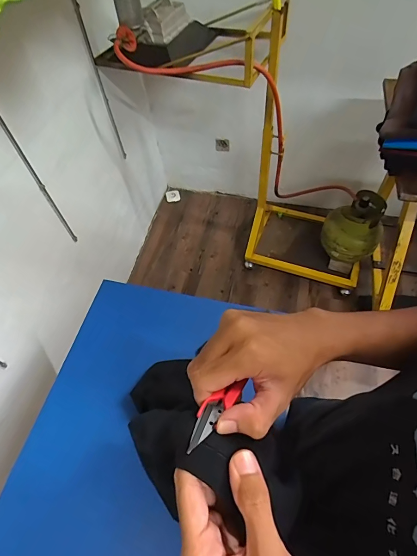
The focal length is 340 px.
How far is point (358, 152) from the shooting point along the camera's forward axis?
1.421 metres

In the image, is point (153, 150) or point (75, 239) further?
point (153, 150)

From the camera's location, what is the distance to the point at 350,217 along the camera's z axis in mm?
1428

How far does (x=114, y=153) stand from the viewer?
1.495m

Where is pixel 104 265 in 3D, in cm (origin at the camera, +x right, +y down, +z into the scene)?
(-46.9, -5.7, 151.6)

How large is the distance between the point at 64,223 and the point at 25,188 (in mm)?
221

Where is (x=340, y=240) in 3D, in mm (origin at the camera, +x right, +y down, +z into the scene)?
(587, -168, 1503)

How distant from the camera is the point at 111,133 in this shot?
4.718ft

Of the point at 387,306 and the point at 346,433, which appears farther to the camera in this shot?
the point at 387,306

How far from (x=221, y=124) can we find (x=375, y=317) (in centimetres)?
160.8

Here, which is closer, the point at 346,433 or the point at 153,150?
the point at 346,433

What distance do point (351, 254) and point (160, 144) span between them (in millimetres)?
1203

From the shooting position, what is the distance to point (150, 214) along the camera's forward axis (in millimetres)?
1997

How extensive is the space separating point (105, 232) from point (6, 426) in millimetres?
817

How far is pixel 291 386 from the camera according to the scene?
25.3 centimetres

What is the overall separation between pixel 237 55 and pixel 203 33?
1.300 feet

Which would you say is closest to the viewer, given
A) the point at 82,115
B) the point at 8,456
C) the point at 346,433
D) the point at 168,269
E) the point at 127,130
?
the point at 346,433

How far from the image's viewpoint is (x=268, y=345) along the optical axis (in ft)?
0.814

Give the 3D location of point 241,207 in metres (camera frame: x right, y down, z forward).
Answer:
(0.195, -0.419, 2.015)

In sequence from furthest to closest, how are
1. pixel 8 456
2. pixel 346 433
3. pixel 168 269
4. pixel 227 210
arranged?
pixel 227 210 > pixel 168 269 > pixel 8 456 > pixel 346 433

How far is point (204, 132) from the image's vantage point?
5.961 ft

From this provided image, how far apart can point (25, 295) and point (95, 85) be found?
0.820m

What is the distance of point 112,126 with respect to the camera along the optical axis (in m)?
1.432
